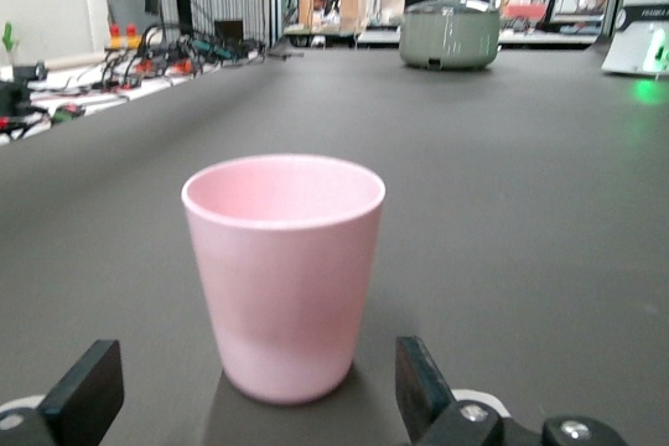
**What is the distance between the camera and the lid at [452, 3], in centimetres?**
Maybe 117.8 cm.

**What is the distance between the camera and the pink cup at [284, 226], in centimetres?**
Maybe 15.2 cm.

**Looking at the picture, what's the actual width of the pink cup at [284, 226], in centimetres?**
I'd put it at 6.4 cm.

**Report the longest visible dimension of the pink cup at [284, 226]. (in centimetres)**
Probably 10.2 cm.

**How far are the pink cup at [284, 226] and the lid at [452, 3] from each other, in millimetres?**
Roughly 1198 mm.

